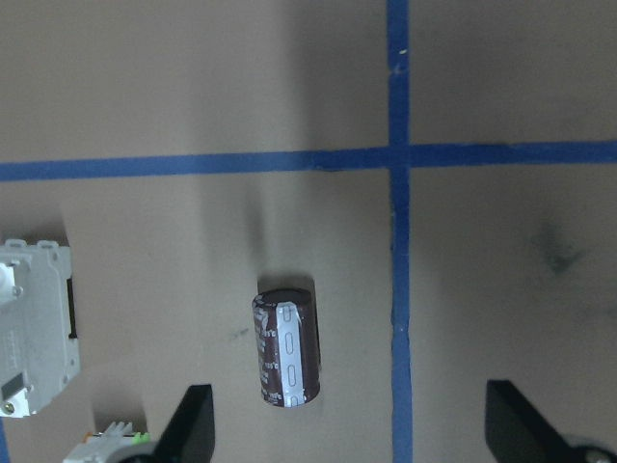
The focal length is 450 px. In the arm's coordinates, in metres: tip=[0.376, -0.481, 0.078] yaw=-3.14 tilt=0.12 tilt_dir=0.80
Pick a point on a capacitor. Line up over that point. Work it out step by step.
Capacitor: at (286, 347)
Spot straight below the gripper: (346, 315)
Gap right in the image ≈ -0.028 m
Gap up in the image ≈ -0.005 m
Image right, in the arm's axes = (cos(yaw), sin(yaw)) = (cos(-3.14), sin(-3.14)) = (-1.000, -0.002)
Image up, in the arm's axes = (-sin(yaw), cos(yaw)) = (0.002, -1.000)
Move = gap right · image right + gap up · image up = -0.028 · (-1.000, -0.002) + (-0.005) · (0.002, -1.000) = (0.028, 0.005) m
New position = tip + move = (0.376, -0.481) + (0.028, 0.005) = (0.404, -0.476) m
Distance to move = √(0.028² + 0.005²) = 0.028 m
Lined up to begin with (within 0.02 m)? 0.028 ≥ 0.02, so no
